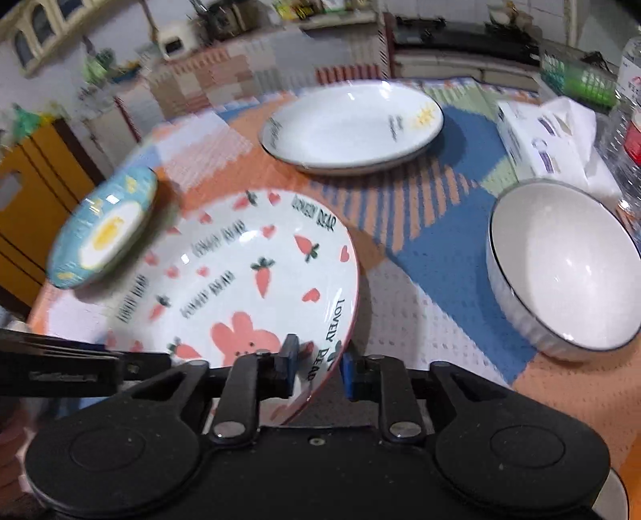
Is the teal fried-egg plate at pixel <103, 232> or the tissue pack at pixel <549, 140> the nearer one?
The tissue pack.
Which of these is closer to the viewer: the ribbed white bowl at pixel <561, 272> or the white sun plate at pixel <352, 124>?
The ribbed white bowl.
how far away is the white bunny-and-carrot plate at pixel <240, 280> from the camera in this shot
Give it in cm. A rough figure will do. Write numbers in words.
Twenty-one centimetres.
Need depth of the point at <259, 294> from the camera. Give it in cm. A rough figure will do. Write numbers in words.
Twenty centimetres.
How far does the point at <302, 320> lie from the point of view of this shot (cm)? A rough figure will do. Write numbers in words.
Seventeen centimetres.
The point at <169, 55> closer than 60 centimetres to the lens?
No.
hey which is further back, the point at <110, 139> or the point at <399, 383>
The point at <110, 139>.
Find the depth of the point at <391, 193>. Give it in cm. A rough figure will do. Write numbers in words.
Twenty-five centimetres.
